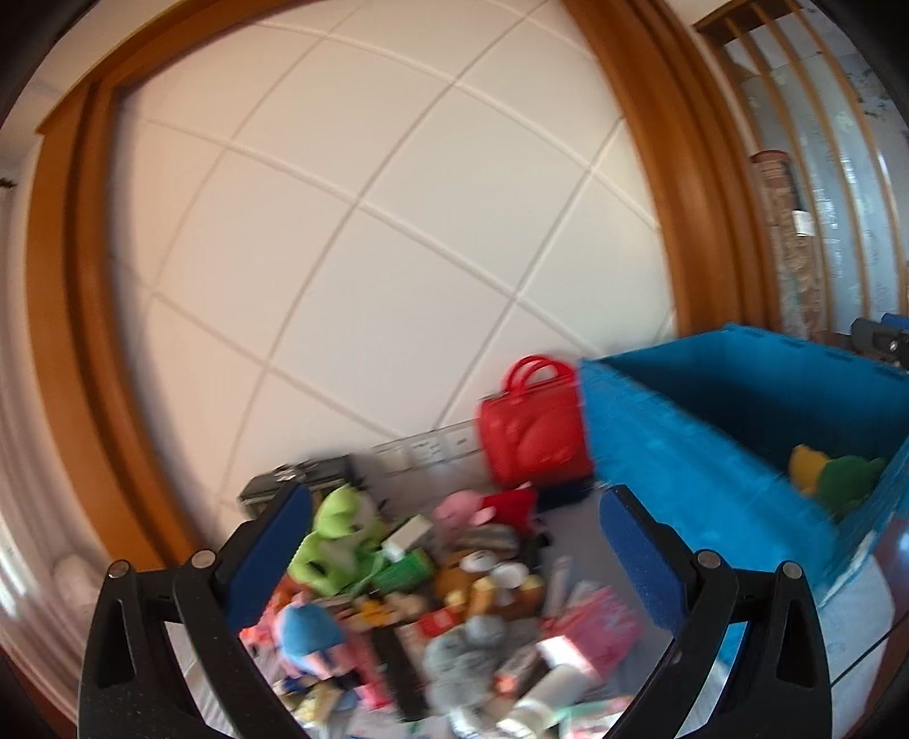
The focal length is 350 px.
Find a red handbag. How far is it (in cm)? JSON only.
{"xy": [533, 426], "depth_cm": 67.9}
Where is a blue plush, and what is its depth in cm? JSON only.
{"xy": [306, 625], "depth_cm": 32.4}
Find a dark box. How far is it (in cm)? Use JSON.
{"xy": [329, 471], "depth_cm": 71.1}
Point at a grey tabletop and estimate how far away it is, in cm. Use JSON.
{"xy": [568, 511], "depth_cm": 65.3}
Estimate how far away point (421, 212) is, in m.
0.71
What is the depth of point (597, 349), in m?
0.83
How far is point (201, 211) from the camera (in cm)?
61.3
